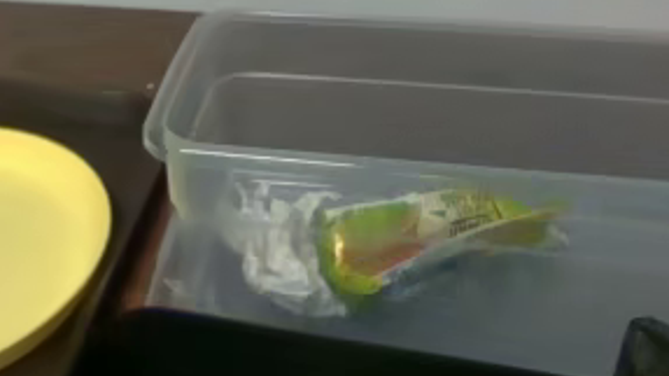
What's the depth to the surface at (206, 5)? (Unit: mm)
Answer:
About 596 millimeters from the camera.
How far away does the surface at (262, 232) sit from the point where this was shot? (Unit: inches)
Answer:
It's roughly 12 inches from the lens.
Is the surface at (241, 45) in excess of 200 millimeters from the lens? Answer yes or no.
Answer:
Yes
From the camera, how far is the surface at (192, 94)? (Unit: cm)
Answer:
Somewhere near 30 centimeters.
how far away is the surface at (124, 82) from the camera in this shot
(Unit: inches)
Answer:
It's 20 inches away.
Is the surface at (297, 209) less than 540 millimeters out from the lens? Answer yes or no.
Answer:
Yes
